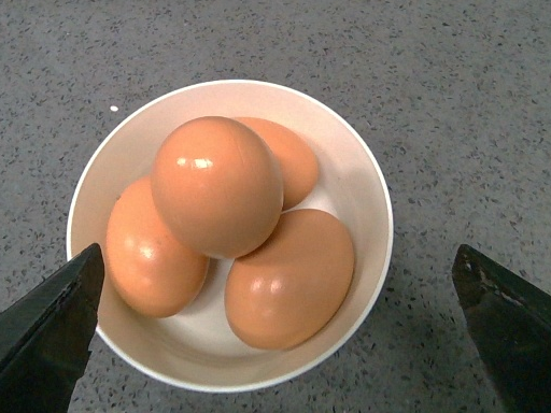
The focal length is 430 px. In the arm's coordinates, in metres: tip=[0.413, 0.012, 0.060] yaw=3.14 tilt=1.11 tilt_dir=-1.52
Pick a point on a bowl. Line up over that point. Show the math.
Bowl: pixel (189, 351)
Spot straight below the gripper: (273, 310)
Gap right in the image: about -0.033 m
Gap up in the image: about -0.008 m
Image right, in the arm's axes = (cos(yaw), sin(yaw)) = (cos(3.14), sin(3.14)) = (-1.000, 0.002)
Image up, in the arm's axes = (-sin(yaw), cos(yaw)) = (-0.002, -1.000)
Move = gap right * image right + gap up * image up = -0.033 * (-1.000, 0.002) + (-0.008) * (-0.002, -1.000) = (0.033, 0.008) m
Goal = tip + move = (0.413, 0.012) + (0.033, 0.008) = (0.446, 0.020) m
Length of the move = sqrt(0.033^2 + 0.008^2) = 0.034 m
Lined up before the move (within 0.02 m)? 0.034 >= 0.02, so no
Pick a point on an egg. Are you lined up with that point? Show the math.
Egg: pixel (285, 288)
Spot straight below the gripper: (273, 310)
Gap right in the image: about 0.004 m
Gap up in the image: about 0.007 m
Image right, in the arm's axes = (cos(yaw), sin(yaw)) = (cos(3.14), sin(3.14)) = (-1.000, 0.002)
Image up, in the arm's axes = (-sin(yaw), cos(yaw)) = (-0.002, -1.000)
Move = gap right * image right + gap up * image up = 0.004 * (-1.000, 0.002) + 0.007 * (-0.002, -1.000) = (-0.004, -0.007) m
Goal = tip + move = (0.413, 0.012) + (-0.004, -0.007) = (0.409, 0.005) m
Length of the move = sqrt((-0.004)^2 + (-0.007)^2) = 0.008 m
Lined up (within 0.02 m)? 0.008 < 0.02, so yes
